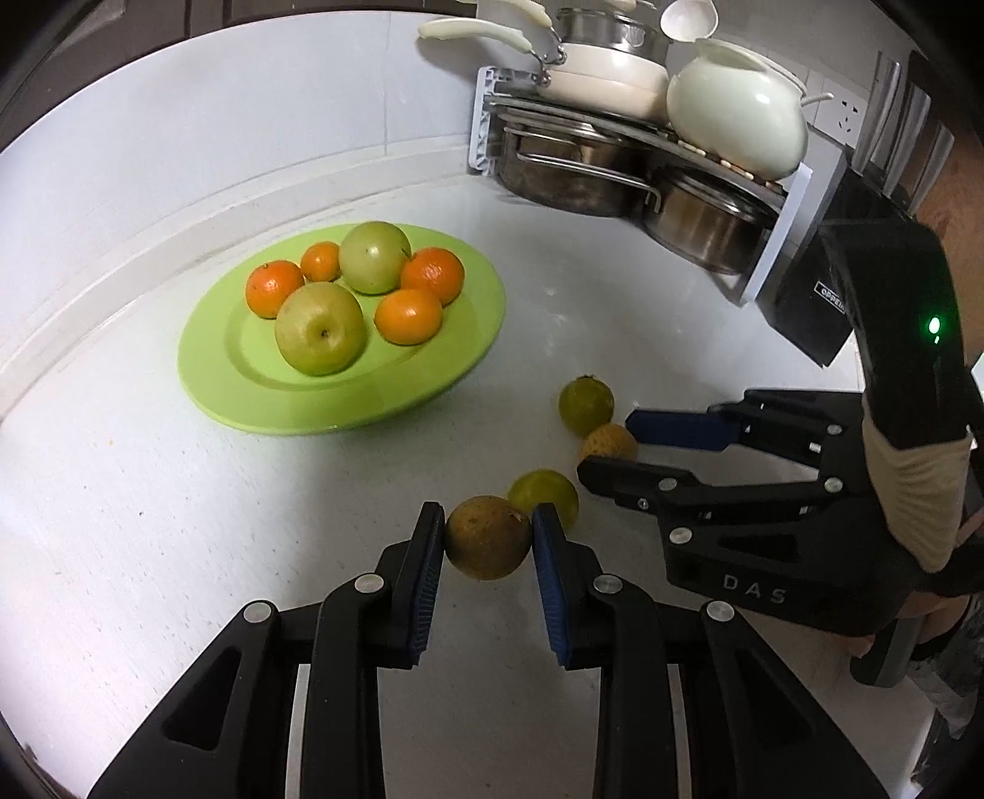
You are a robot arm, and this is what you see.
Q1. The small glossy orange citrus fruit at (408, 314) stays where it is. Does the green plate at (234, 373) need to be moved left or right to reach it?
1: left 2: right
A1. 2: right

Q2. Which side of the green fruit at (585, 403) is the green plate at (234, 373) on in the image, left or right?
1: right 2: left
A2. 2: left

Q3. Would the robot find the brown fruit at (486, 536) narrow enough for its fingers, which open to 4 cm?
1: Yes 2: No
A3. 1: Yes

Q4. left or right: which way does the green plate at (234, 373) go to reach the brown fruit at (486, 536)?
1: left 2: right
A4. 2: right

Q5. Direction in the image for moving the brown fruit at (486, 536) to the green plate at (234, 373)? Choose up or down.
1: up 2: down
A5. 1: up

Q6. Looking from the brown fruit at (486, 536) in the image, is the small glossy orange citrus fruit at (408, 314) up or down?
1: down 2: up
A6. 2: up

Q7. When the green plate at (234, 373) is the comparison point, does the brown fruit at (486, 536) sit closer to the camera or farther from it?
1: farther 2: closer
A7. 2: closer

Q8. The small glossy orange citrus fruit at (408, 314) is the target. Does the brown fruit at (486, 536) need to go farther from the camera or closer to it to reach it? Choose one.
1: closer 2: farther
A8. 2: farther

